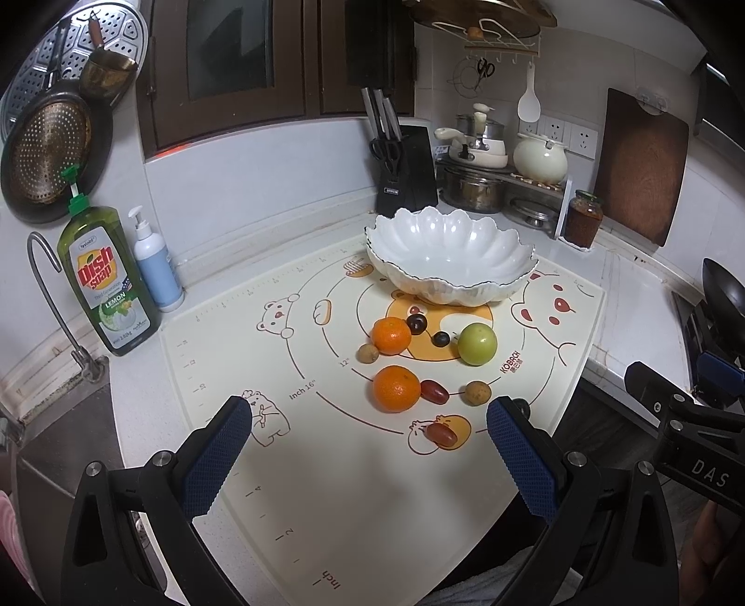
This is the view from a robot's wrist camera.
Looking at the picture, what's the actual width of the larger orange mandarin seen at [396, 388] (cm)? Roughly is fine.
Close to 5cm.

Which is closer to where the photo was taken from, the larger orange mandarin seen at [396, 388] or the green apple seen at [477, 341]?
That's the larger orange mandarin.

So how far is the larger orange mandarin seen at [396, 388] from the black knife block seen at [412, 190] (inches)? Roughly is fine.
Estimated: 21in.

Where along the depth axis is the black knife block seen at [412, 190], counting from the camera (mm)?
Approximately 635mm.

